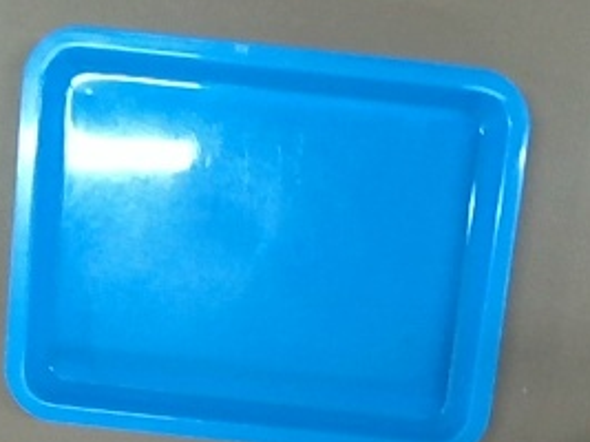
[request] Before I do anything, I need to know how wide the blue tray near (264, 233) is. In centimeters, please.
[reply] 33.3 cm.
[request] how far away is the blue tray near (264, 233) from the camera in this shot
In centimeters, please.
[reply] 59.8 cm.
